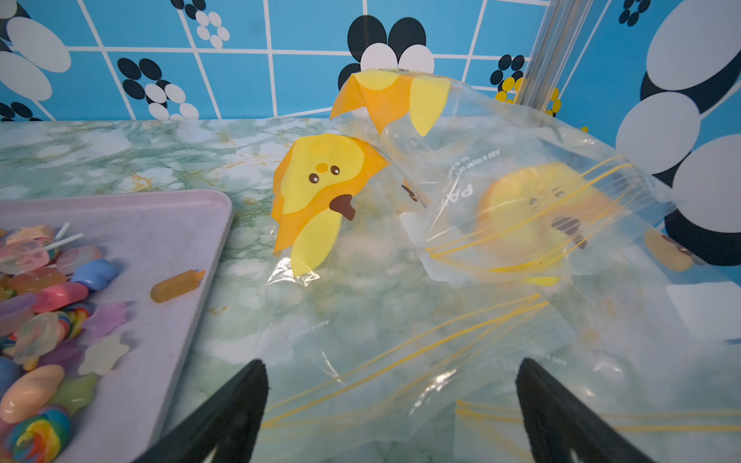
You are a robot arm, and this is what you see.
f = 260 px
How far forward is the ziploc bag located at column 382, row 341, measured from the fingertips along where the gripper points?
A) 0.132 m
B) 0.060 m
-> B
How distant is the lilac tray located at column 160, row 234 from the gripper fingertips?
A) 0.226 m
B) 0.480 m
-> A
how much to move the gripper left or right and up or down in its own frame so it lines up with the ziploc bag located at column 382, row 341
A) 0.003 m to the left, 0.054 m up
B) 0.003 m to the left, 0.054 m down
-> B
